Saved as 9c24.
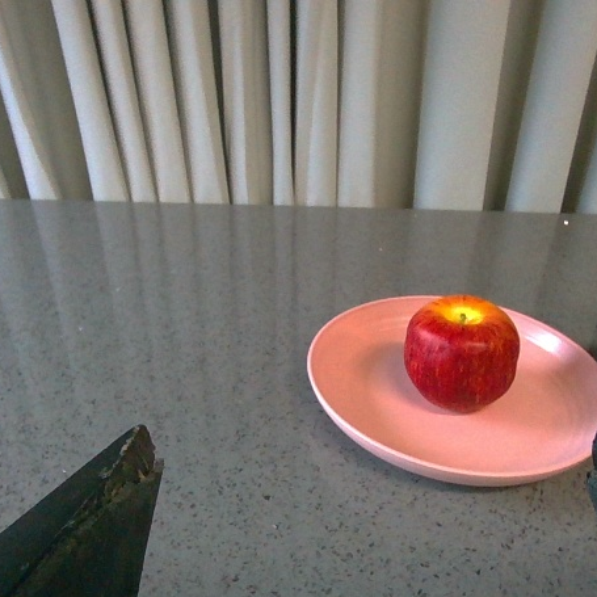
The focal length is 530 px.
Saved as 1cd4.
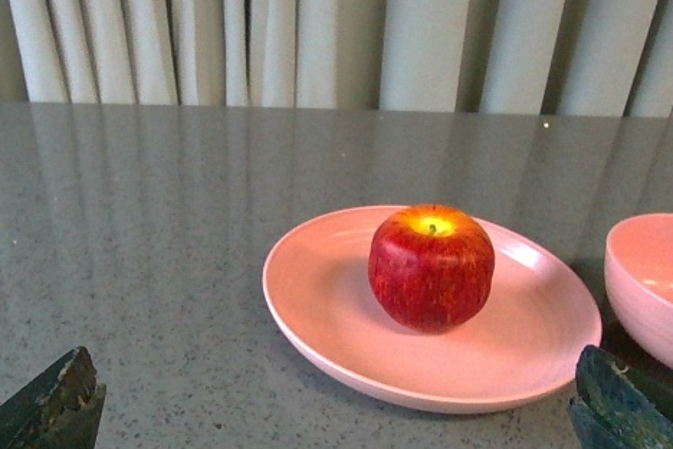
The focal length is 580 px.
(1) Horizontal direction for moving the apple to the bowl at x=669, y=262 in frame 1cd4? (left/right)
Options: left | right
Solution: right
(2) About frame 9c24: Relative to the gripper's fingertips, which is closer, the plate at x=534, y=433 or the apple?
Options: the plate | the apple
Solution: the apple
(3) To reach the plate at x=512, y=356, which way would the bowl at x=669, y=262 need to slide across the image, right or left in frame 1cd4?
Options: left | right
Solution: left
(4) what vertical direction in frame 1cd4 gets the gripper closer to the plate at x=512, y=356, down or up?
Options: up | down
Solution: down
